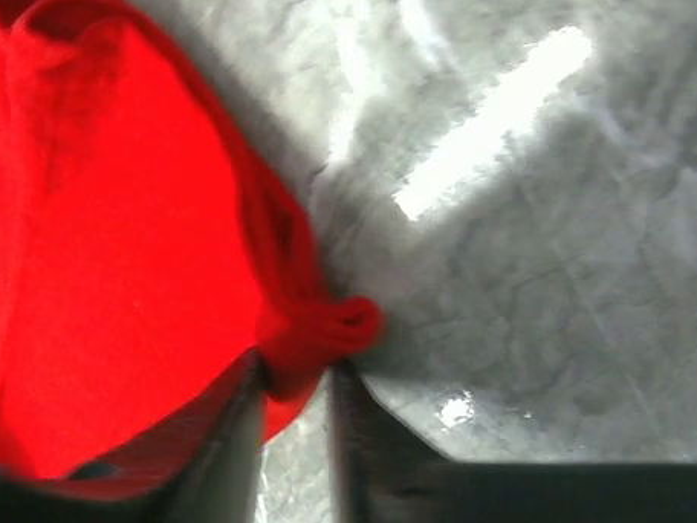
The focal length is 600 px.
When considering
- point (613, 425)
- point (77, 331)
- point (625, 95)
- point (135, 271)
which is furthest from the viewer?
point (77, 331)

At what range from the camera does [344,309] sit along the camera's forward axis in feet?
0.447

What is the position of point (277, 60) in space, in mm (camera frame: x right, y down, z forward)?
(-15, -41, 123)

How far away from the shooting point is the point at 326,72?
11.7 centimetres

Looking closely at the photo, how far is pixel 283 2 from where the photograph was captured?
116 millimetres

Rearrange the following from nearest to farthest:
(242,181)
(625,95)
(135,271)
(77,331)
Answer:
1. (625,95)
2. (242,181)
3. (135,271)
4. (77,331)

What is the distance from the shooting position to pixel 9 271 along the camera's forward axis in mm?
225

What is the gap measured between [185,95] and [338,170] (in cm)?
4.1

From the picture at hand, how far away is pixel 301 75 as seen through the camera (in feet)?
0.396

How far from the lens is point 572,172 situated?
0.098 m

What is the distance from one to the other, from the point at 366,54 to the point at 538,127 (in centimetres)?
3.4

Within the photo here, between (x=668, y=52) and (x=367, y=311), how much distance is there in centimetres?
7.6

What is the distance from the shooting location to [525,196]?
4.11 inches

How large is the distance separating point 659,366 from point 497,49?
59 mm

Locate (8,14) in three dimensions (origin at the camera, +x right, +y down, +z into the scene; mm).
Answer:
(-87, -63, 151)

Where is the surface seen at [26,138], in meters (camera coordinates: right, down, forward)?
(-0.093, -0.036, 0.169)

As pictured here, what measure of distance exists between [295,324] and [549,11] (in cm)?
8.0

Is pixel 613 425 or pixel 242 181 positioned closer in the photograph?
pixel 613 425

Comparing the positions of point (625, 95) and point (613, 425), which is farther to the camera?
point (613, 425)

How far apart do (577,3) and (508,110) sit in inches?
0.72

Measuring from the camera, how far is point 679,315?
9.8 centimetres

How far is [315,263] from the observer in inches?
5.47

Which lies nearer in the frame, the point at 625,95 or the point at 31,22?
the point at 625,95
